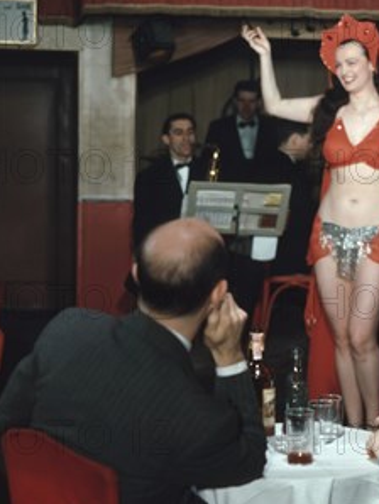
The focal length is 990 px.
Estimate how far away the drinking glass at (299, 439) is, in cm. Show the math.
Opposite edges: (298, 406), (300, 464)
Physical size ≈ 12.9 cm
Size in the image = sqrt((300 - 298)^2 + (464 - 406)^2) = 58 px
Distance = focal length * physical size / size in the image = 990 * 12.9 / 58 = 220.2 cm
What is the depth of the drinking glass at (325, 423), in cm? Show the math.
Opposite edges: (324, 397), (330, 442)
Physical size ≈ 10.9 cm
Size in the image = sqrt((330 - 324)^2 + (442 - 397)^2) = 45 px
Distance = focal length * physical size / size in the image = 990 * 10.9 / 45 = 239.8 cm
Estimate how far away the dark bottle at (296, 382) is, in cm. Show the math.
Opposite edges: (296, 346), (296, 408)
Physical size ≈ 15.3 cm
Size in the image = 408 - 346 = 62 px
Distance = focal length * physical size / size in the image = 990 * 15.3 / 62 = 244.3 cm
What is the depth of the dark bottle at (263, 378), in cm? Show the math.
Opposite edges: (252, 331), (273, 434)
Physical size ≈ 25.8 cm
Size in the image = sqrt((273 - 252)^2 + (434 - 331)^2) = 105 px
Distance = focal length * physical size / size in the image = 990 * 25.8 / 105 = 243.3 cm
